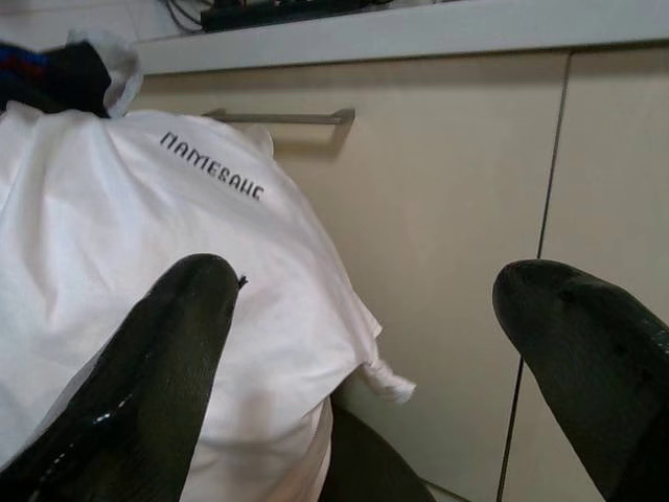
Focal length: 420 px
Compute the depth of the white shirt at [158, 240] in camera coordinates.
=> Its depth is about 212 millimetres.
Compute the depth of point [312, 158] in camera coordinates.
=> Its depth is about 475 millimetres.
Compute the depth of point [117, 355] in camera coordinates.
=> Its depth is about 63 millimetres.
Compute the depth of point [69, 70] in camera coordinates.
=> Its depth is about 258 millimetres.
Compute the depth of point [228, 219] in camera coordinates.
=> Its depth is about 244 millimetres.
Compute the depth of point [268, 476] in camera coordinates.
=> Its depth is about 230 millimetres.
